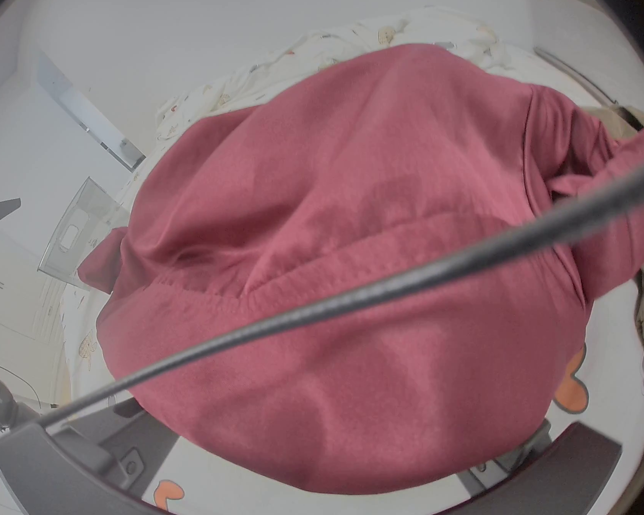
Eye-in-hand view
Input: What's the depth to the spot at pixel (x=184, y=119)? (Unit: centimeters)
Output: Close to 72 centimeters.
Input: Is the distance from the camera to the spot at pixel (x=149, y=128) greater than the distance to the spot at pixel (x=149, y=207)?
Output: Yep
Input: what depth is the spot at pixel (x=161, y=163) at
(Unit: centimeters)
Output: It's roughly 12 centimeters from the lens.
